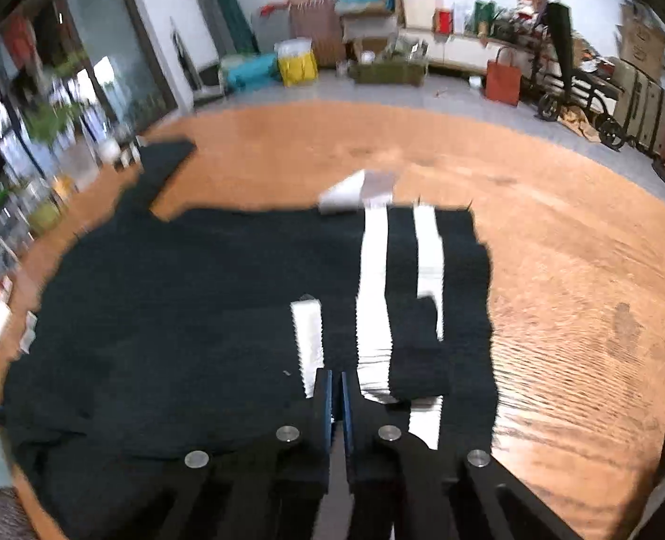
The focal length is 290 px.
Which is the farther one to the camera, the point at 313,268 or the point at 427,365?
the point at 313,268

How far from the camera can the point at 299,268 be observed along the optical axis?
21.2cm

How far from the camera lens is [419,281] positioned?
18.9 cm

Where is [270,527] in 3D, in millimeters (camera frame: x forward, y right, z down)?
(42, -13, 54)

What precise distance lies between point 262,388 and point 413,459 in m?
0.115

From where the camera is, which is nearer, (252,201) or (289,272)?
(289,272)

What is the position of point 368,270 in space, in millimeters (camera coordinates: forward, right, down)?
(200, 25, 1)

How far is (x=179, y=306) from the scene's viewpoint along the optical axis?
0.658 feet

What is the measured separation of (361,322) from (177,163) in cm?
40.4

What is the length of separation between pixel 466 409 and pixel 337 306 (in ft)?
0.337

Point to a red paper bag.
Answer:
[502, 77]

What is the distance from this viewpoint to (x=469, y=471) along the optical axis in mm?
56

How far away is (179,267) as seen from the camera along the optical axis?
0.743ft

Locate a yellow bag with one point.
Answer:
(298, 65)

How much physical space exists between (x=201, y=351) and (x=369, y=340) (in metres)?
0.112

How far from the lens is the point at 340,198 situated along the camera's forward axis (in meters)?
0.244

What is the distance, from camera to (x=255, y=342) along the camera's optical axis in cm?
17.6

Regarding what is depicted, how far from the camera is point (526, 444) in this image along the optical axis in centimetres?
11.6

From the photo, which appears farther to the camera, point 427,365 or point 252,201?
point 252,201
